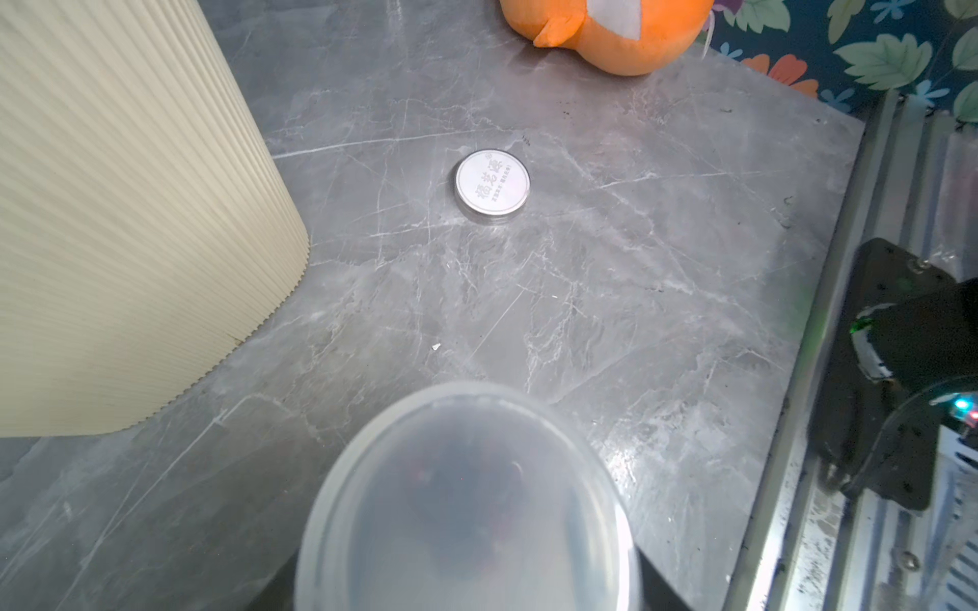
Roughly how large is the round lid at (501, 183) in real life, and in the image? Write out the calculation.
Real span ≈ 6.4 cm
Edges: (455, 183), (529, 183)
Span in pixels = 529 − 455 = 74 px
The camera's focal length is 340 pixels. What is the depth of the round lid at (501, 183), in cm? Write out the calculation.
Depth = focal length × real span ÷ span in pixels = 340 × 6.4 ÷ 74 = 29.4 cm
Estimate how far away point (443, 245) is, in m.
0.282
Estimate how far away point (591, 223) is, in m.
0.299
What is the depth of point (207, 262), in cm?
18.3
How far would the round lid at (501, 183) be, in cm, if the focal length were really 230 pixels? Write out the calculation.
Depth = focal length × real span ÷ span in pixels = 230 × 6.4 ÷ 74 = 19.9 cm
